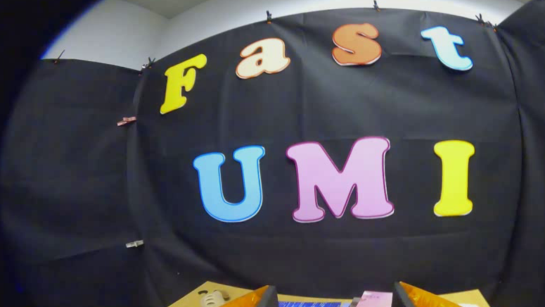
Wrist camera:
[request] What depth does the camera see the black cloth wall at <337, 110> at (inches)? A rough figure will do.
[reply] I'd estimate 32 in.
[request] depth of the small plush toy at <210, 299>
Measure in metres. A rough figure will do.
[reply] 0.67 m.
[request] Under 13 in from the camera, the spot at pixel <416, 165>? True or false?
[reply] false
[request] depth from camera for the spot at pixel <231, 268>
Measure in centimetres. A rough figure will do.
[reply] Looks like 91 cm.
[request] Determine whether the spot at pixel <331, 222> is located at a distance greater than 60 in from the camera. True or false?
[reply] false
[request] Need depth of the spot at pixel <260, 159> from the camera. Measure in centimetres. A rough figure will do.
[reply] Roughly 89 cm.
